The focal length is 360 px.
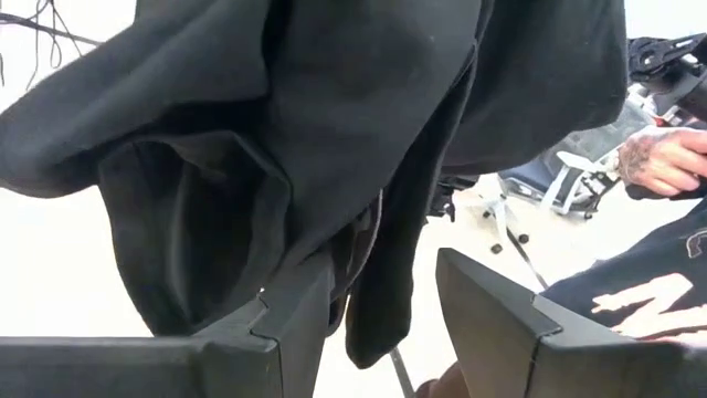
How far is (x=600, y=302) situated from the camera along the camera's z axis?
0.625m

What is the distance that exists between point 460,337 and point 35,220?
0.598 meters

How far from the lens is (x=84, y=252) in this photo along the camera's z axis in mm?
476

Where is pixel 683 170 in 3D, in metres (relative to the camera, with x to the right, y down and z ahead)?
(0.423, -0.041, 0.459)

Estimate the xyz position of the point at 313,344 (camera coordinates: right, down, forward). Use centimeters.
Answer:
(-0.9, 3.1, 7.8)

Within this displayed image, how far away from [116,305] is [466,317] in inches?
19.76

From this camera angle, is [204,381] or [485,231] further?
[485,231]

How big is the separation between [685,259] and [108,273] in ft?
2.775

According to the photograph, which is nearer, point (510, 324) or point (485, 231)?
point (510, 324)

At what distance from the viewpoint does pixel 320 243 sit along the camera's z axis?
0.110 meters

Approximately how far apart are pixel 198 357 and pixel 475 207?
260.3cm

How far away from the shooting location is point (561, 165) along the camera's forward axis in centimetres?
204.8

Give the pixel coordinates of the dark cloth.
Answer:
(330, 144)

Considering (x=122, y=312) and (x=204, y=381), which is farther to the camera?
(x=122, y=312)

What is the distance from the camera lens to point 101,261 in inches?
18.79

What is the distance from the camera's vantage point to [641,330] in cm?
55.4

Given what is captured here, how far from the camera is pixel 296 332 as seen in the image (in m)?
0.064

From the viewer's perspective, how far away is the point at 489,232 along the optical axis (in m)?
2.338
